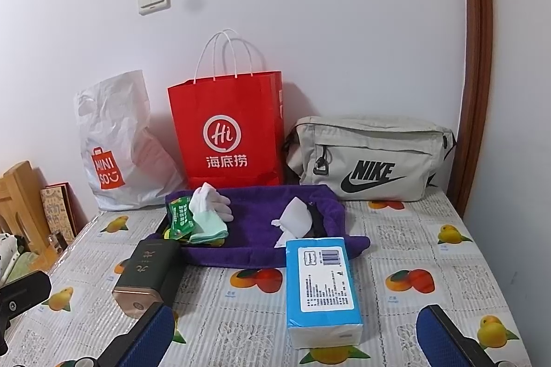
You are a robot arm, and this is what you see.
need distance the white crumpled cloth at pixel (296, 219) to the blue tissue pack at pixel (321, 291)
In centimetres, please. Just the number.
17.3

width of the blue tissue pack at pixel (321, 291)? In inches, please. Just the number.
3.4

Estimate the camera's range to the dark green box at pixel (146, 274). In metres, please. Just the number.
0.370

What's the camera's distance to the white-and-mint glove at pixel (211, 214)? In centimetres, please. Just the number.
50.2

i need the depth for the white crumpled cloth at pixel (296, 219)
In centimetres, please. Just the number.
49.4

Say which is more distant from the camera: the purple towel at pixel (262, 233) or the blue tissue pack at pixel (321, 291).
purple towel

